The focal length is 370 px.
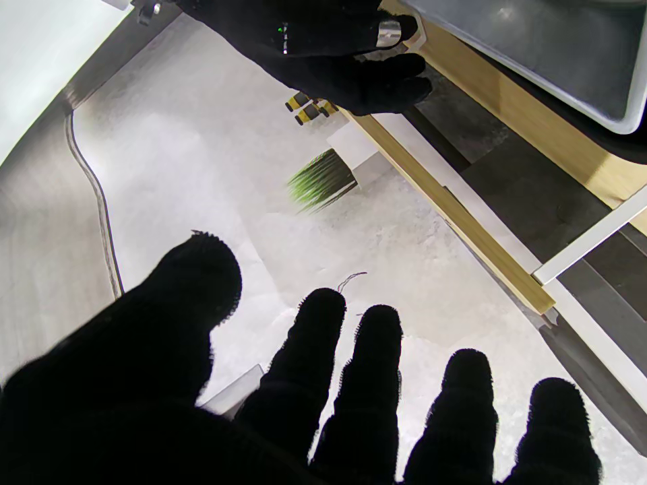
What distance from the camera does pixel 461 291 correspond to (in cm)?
52.0

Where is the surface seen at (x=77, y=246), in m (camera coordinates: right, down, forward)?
(-0.652, 0.011, 0.959)

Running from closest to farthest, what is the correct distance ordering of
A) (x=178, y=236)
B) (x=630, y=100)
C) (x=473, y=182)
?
(x=630, y=100)
(x=473, y=182)
(x=178, y=236)

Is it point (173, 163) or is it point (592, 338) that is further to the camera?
point (173, 163)

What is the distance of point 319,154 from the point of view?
0.683 m

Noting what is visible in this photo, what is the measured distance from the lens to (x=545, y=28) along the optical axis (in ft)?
0.797

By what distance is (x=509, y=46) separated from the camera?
24.8cm

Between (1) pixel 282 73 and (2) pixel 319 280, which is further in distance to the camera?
(2) pixel 319 280

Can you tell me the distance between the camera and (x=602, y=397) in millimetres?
438

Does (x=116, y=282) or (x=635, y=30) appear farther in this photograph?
(x=116, y=282)

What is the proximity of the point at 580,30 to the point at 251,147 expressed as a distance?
2.020ft

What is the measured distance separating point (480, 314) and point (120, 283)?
754 mm

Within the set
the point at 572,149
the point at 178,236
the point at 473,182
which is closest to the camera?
the point at 572,149

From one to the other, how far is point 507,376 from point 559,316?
0.101 meters

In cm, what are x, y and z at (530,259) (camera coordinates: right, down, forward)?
(27.4, 2.3, 49.1)

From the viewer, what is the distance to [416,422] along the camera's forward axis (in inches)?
19.57

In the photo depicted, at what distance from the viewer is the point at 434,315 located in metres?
0.524

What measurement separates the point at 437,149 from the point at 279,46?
42.4 centimetres

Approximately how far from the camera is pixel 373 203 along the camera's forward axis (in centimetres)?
60.8

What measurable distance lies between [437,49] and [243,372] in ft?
1.874

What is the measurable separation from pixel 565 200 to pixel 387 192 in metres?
0.244

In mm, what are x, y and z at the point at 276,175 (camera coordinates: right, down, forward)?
(-90, -130, 711)

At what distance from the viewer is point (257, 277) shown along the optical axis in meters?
0.668
